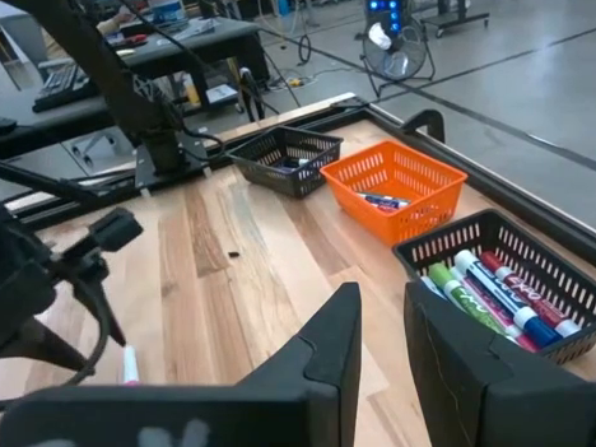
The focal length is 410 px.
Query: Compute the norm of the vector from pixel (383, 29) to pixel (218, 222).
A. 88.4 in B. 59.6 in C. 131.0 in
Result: C.
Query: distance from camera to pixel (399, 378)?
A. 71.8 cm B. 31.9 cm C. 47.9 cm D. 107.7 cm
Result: B.
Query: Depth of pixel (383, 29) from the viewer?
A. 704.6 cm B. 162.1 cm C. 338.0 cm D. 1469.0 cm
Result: C.
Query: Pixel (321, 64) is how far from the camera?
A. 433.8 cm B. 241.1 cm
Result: A.
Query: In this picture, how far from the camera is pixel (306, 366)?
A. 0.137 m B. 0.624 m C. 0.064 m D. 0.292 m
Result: C.
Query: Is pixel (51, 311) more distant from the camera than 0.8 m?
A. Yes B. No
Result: B.
